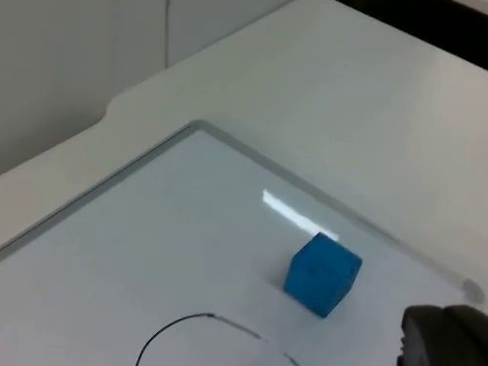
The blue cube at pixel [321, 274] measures 2.3 in across.
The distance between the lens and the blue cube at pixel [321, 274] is 21.5 in.
